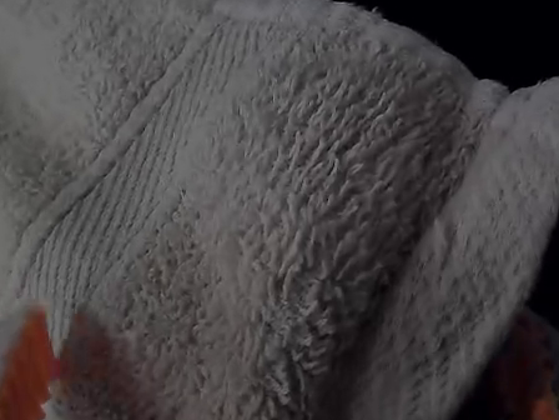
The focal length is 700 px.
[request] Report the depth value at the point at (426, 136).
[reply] I'd estimate 102 mm.
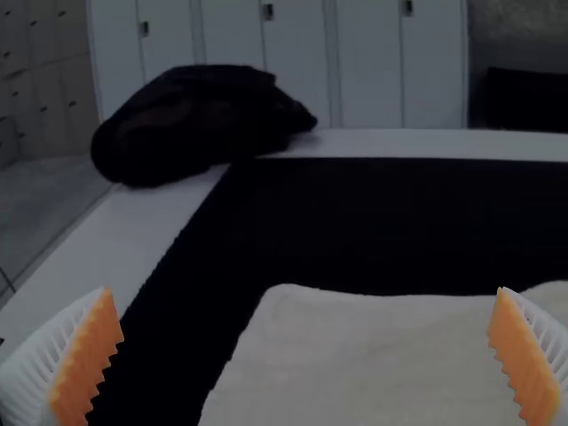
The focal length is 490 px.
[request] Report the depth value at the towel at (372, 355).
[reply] I'd estimate 400 mm.
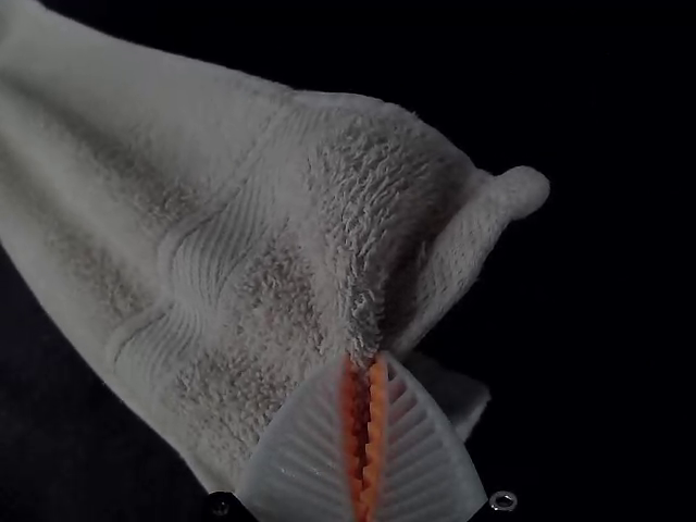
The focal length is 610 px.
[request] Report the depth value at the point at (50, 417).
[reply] I'd estimate 288 mm.
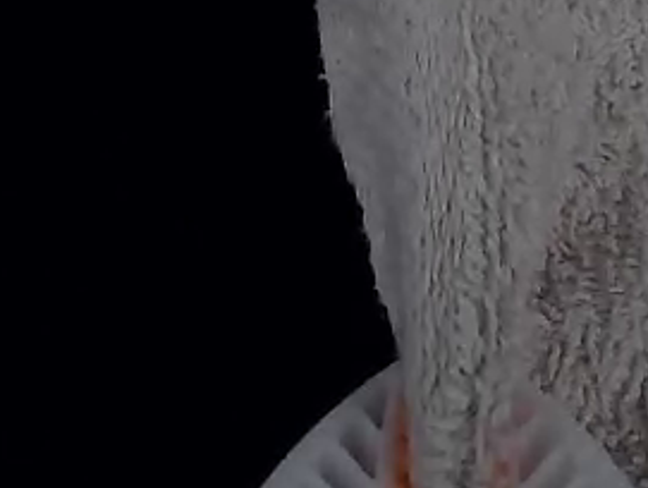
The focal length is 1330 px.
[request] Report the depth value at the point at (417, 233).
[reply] I'd estimate 137 mm.
